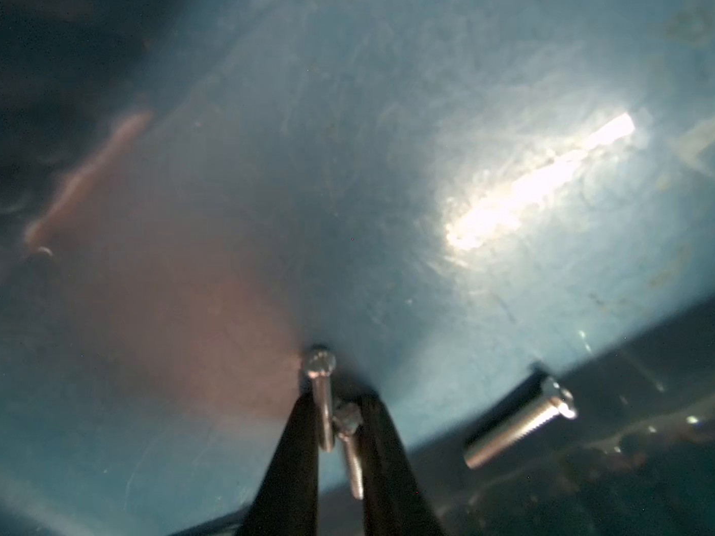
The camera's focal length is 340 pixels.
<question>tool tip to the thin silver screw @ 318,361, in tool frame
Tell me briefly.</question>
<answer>Move the gripper 0.5 cm left, 1.9 cm up and 0.2 cm forward.</answer>
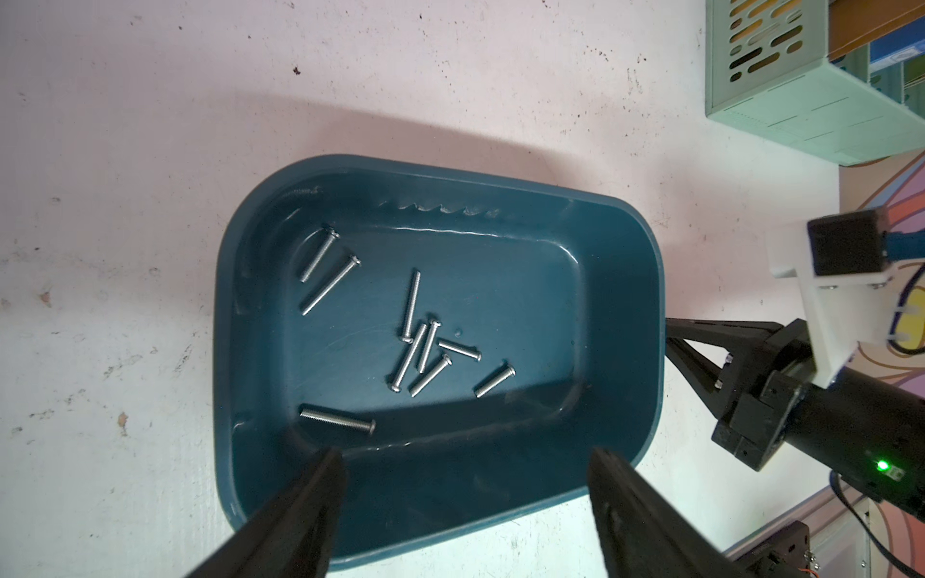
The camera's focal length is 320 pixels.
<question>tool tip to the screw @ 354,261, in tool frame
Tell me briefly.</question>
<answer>Move the gripper 6.5 cm left, 1.2 cm up and 11.7 cm forward.</answer>
